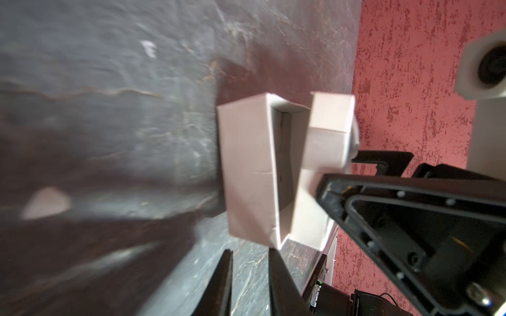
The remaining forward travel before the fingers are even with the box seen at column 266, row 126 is 21 millimeters.
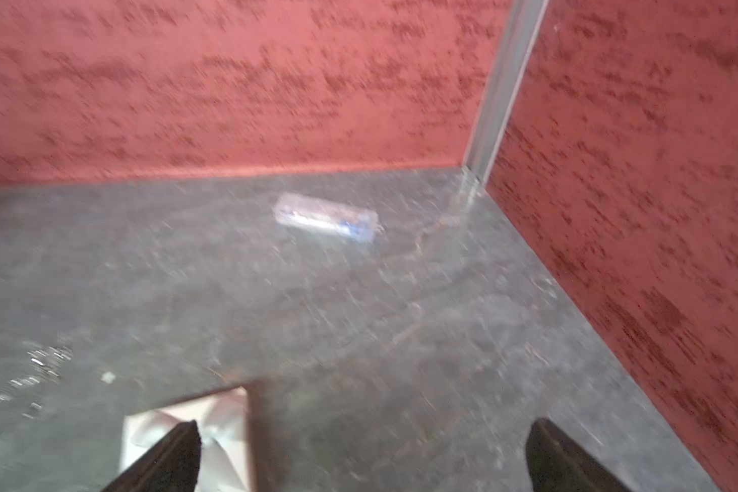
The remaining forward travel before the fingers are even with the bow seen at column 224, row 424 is 81 millimeters.
